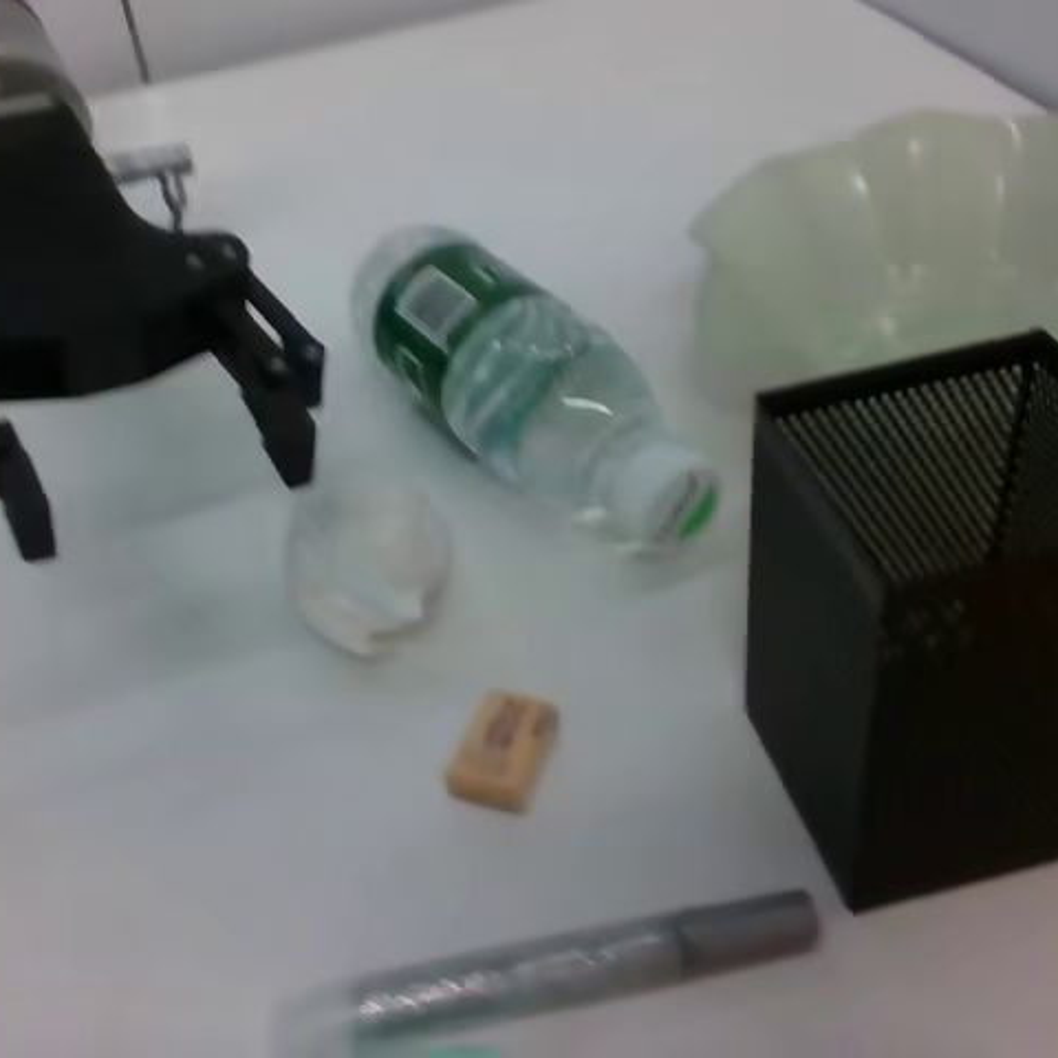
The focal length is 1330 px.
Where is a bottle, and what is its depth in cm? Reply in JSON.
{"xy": [510, 373], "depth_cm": 43.9}
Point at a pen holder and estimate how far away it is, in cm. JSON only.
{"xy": [1006, 479], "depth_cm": 34.2}
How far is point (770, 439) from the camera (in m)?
0.302
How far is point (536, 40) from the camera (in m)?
0.793
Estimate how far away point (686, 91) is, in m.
0.712
